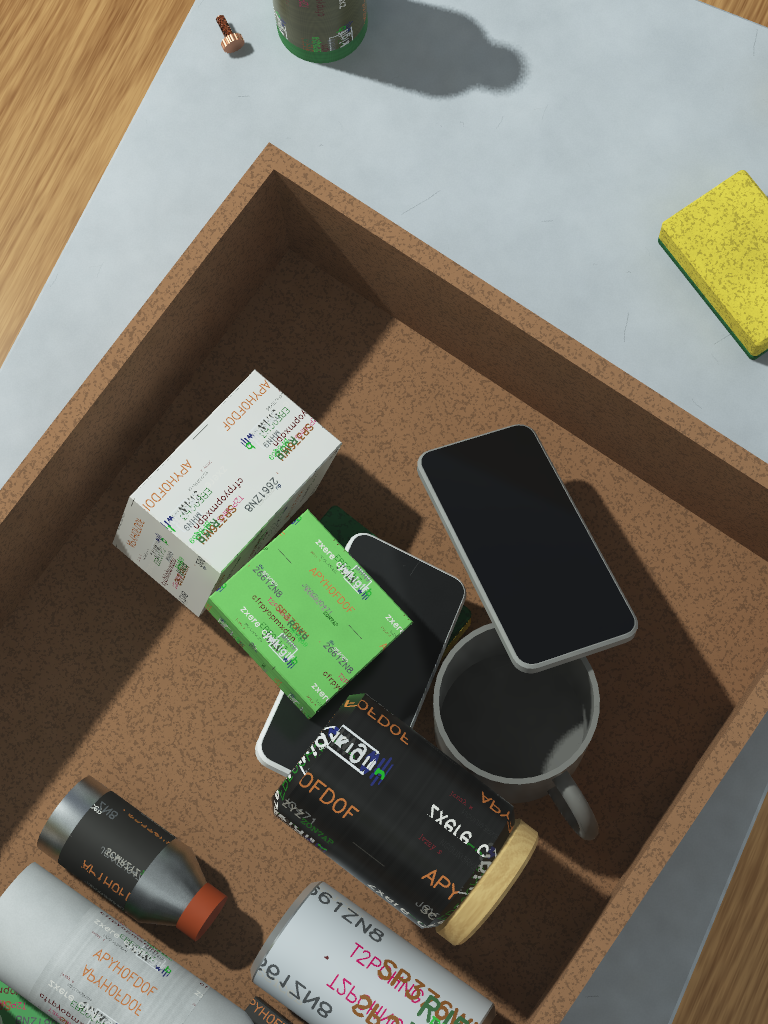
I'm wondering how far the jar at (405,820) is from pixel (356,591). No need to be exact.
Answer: 140mm
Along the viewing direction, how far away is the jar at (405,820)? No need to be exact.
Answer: 995mm
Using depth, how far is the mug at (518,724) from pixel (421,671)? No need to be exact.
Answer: 77mm
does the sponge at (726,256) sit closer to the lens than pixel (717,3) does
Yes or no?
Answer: Yes
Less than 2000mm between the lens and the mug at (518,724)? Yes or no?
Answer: Yes
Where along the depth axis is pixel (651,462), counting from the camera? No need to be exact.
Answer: 1156mm
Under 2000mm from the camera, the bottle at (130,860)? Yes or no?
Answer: Yes
